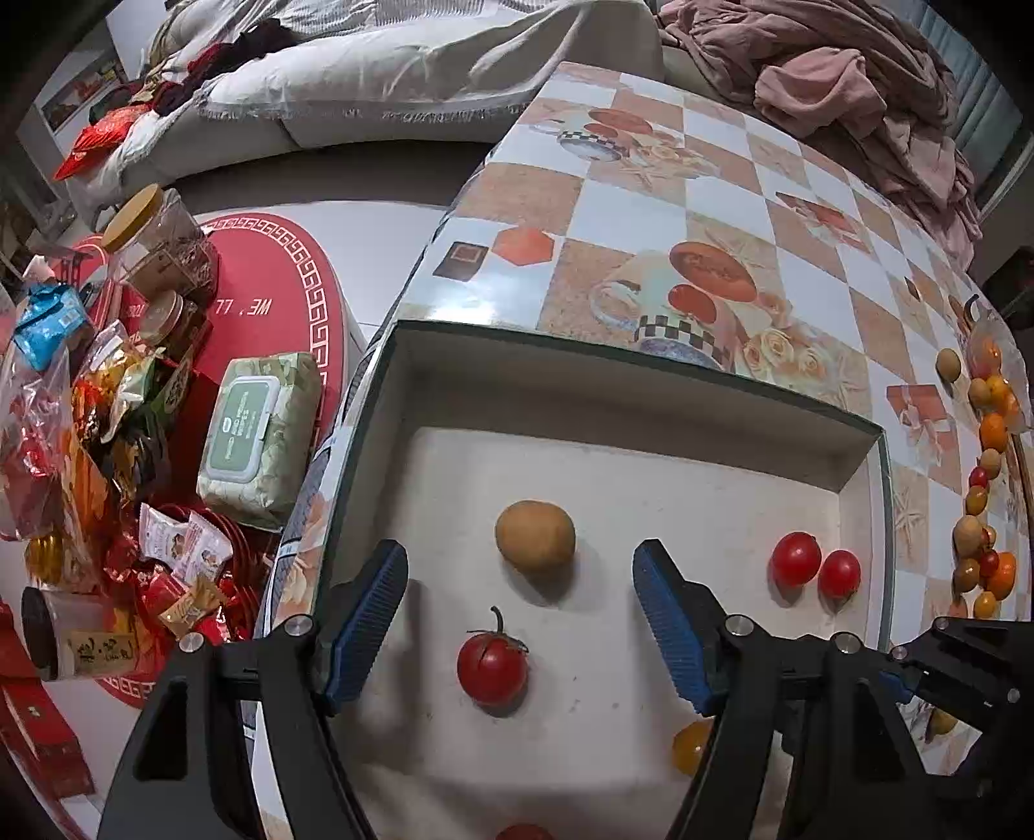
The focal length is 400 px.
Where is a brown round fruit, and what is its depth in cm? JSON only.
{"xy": [535, 535], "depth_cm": 11.6}
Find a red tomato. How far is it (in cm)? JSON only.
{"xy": [493, 666], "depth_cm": 10.4}
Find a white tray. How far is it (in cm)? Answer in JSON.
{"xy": [621, 395], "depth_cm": 14.5}
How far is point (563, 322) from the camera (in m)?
0.17
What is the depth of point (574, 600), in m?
0.13
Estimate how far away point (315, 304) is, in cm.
40.0
